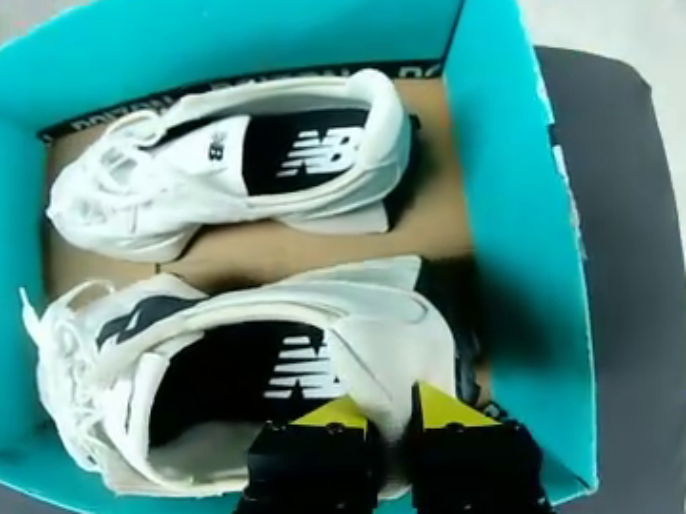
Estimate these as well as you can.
> Which one is more in the foreground, pixel [496, 52] or pixel [578, 35]?
pixel [496, 52]
> How far away does the shoebox at [519, 172] sit from the point where this was shot, in inches? Just the number.
7.3
> Are the camera and pixel [498, 99] separated by more than 10 inches? Return a boolean.
False
> Depth check: which is nearer the camera, pixel [606, 189] or pixel [521, 345]?
pixel [521, 345]
> Depth of pixel [654, 423] from the viewer, in inches? Just the number.
10.9
